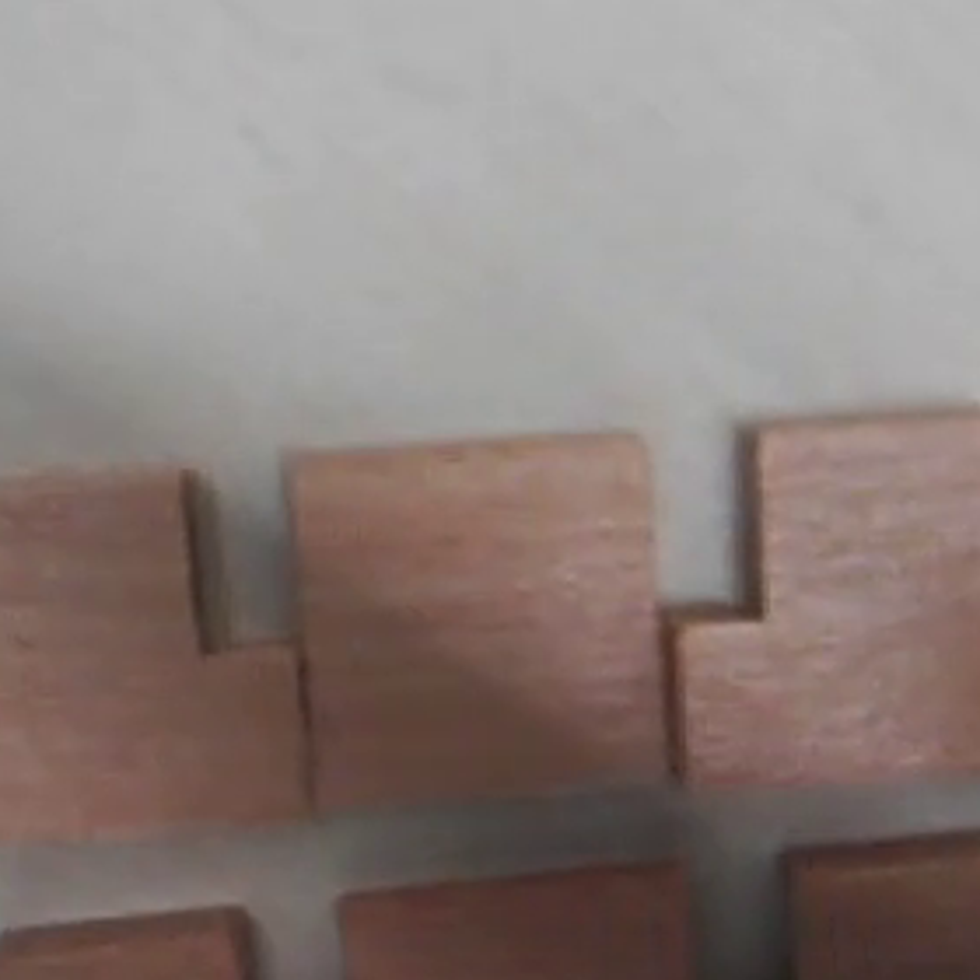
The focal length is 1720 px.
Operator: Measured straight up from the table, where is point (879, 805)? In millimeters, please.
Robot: 0 millimeters
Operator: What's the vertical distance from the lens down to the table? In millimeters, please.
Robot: 123 millimeters
